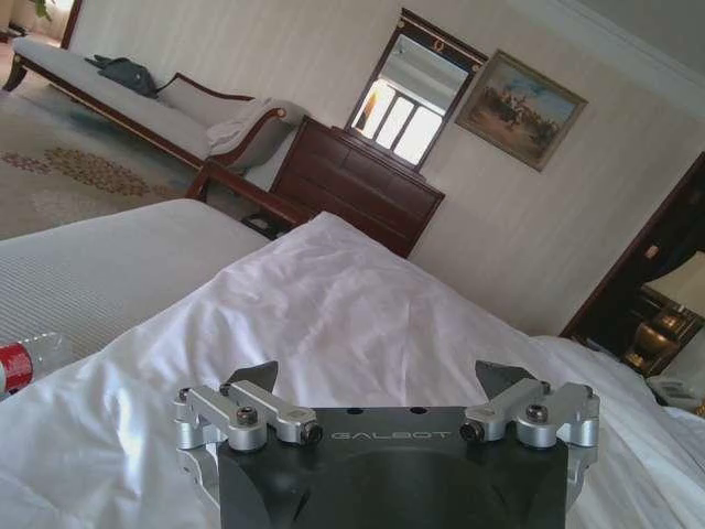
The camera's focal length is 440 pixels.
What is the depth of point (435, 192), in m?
3.105
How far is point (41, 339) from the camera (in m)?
0.621
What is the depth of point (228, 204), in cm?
329.7
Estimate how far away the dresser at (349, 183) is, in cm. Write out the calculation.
Actual size: about 112.5 cm
Edges: (288, 152), (426, 224)
Apparent size = sqrt((426 - 288)^2 + (224 - 152)^2) = 156 px
Depth = focal length * actual size / apparent size = 440 * 112.5 / 156 = 317.3 cm
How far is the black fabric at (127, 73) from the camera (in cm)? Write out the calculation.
Actual size: about 49.4 cm
Edges: (94, 57), (155, 87)
Apparent size = sqrt((155 - 94)^2 + (87 - 57)^2) = 68 px
Depth = focal length * actual size / apparent size = 440 * 49.4 / 68 = 319.6 cm
